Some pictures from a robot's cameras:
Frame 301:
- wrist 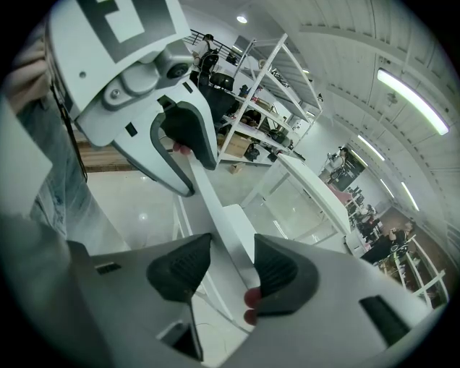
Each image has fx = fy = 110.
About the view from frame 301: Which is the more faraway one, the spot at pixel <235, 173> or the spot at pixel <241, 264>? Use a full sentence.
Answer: When the spot at pixel <235, 173> and the spot at pixel <241, 264> are compared by camera distance, the farther is the spot at pixel <235, 173>.
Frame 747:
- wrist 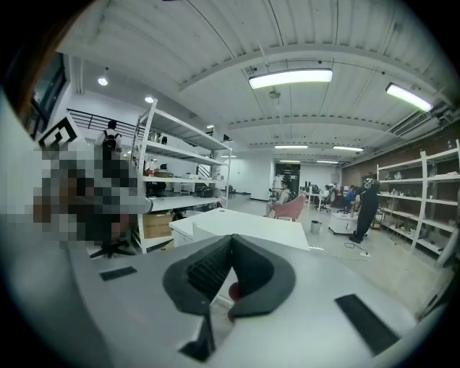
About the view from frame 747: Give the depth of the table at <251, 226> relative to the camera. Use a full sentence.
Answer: Measured from the camera, the table at <251, 226> is 0.73 m away.
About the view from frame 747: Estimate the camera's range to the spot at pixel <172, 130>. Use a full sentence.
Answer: The distance from the camera to the spot at pixel <172, 130> is 1.67 m.
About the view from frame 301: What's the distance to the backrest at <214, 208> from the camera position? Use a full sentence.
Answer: In camera coordinates, the backrest at <214, 208> has a depth of 0.12 m.
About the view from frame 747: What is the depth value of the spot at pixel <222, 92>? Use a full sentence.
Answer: The range from the camera to the spot at pixel <222, 92> is 1.96 m.
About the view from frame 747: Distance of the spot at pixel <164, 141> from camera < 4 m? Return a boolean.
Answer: true
